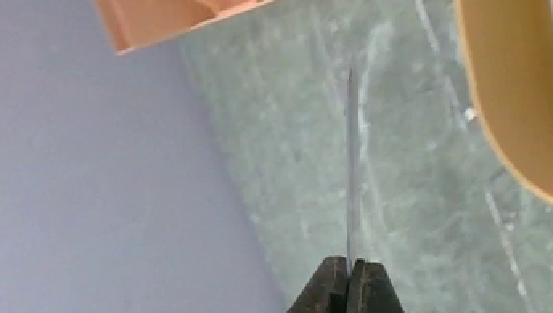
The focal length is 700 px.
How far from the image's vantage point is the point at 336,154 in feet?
1.65

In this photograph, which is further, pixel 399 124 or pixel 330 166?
pixel 330 166

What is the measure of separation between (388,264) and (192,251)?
0.37 meters

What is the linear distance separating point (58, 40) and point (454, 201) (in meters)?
0.55

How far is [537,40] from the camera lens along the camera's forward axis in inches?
9.44

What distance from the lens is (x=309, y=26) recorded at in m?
0.46

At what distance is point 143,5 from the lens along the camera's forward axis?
548 mm

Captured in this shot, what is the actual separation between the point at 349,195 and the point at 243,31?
0.17 meters

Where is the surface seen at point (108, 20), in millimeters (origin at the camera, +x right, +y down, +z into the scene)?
(-137, -113, 614)

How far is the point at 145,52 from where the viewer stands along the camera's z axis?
821mm

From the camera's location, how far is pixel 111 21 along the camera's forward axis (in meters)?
0.61

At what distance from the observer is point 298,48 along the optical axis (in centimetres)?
49.5

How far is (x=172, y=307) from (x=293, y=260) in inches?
6.69

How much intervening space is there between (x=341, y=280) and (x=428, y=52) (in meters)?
0.24

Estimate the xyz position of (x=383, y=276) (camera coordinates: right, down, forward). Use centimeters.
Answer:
(2.0, 2.2, 12.4)

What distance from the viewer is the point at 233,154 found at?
767 millimetres

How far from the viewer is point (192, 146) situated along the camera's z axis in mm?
830

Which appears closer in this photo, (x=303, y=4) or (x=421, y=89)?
(x=421, y=89)

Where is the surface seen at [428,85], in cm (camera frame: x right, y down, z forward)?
(7.9, -3.7, 35.6)

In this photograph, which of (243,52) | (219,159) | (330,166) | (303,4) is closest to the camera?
(303,4)

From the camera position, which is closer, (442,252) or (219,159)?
(442,252)

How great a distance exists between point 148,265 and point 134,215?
0.06 meters

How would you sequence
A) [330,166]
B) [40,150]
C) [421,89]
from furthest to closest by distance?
[40,150] > [330,166] > [421,89]
